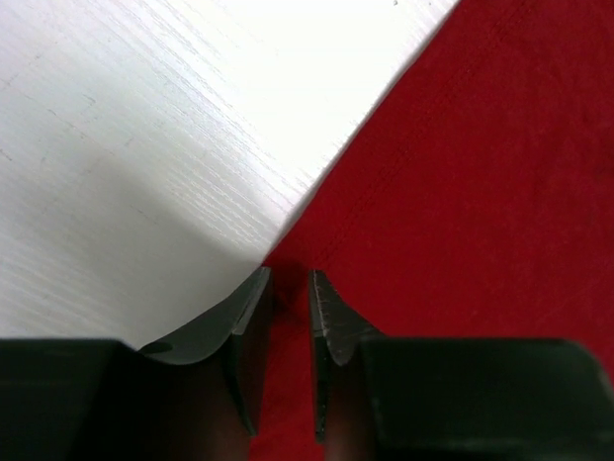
Q1. Give the pixel coordinates of the counter. If something is missing from the image, reply null.
A1. (292, 73)

Q2. Report the point-to-point distance between the spot at (313, 304) and the spot at (317, 304). (Unit: centimeters)
A2. 0.4

Q3. Can you estimate how far the spot at (613, 182) is from the spot at (396, 39) in centimeters?
A3. 14.4

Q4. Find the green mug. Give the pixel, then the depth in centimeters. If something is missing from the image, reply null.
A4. null

